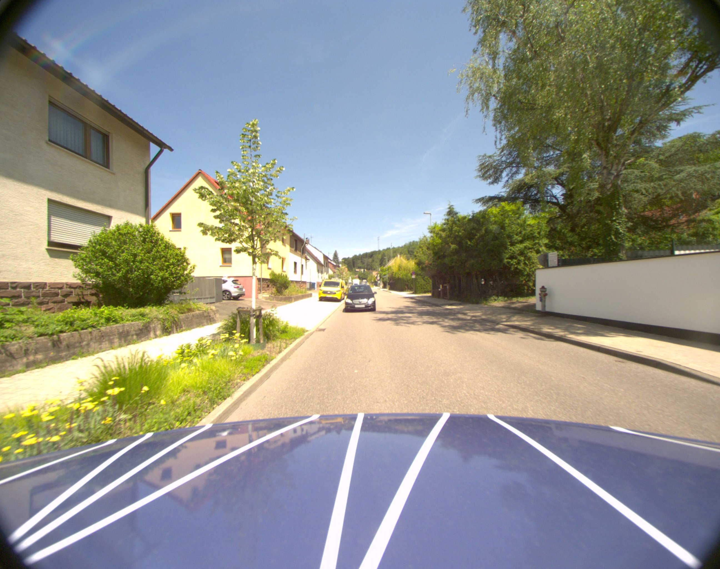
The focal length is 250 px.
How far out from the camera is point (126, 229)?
7.59m

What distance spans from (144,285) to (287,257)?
68.6 ft

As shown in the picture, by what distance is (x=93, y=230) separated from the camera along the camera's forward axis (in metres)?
8.05

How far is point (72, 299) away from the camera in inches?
289

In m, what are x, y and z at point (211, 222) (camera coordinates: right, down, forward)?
(-3.55, -1.52, 6.00)

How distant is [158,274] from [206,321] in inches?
91.7

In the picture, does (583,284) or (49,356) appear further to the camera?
(583,284)

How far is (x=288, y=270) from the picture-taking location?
91.6 feet

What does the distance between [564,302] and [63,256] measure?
15.4 m

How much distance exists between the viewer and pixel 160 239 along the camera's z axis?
324 inches

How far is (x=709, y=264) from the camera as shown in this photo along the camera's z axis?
4.98 meters

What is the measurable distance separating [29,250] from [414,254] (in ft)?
76.0

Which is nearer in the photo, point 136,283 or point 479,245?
point 136,283

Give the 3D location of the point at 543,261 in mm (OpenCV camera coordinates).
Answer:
(7326, -1024, 10192)

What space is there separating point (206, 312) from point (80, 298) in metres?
3.26

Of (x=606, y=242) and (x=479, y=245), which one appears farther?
(x=479, y=245)

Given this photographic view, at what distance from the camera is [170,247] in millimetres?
8505

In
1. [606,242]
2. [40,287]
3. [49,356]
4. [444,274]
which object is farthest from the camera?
[444,274]

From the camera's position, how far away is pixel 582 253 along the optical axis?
14.0m

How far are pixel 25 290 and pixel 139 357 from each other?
149 inches

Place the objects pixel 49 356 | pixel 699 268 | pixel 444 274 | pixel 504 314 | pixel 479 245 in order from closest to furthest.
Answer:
pixel 49 356
pixel 699 268
pixel 504 314
pixel 479 245
pixel 444 274

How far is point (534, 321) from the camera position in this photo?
9312 millimetres

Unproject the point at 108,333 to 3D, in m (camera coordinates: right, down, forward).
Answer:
(-5.64, 1.04, 5.64)
